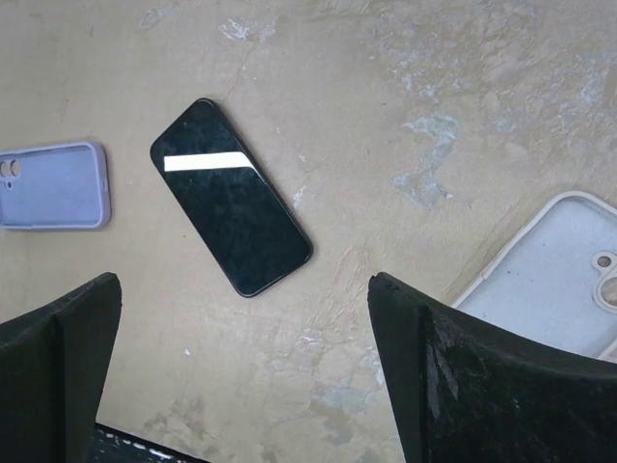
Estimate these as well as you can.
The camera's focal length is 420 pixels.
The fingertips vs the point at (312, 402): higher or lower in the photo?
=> higher
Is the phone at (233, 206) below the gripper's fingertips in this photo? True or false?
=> false
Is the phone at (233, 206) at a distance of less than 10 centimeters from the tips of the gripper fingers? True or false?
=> false
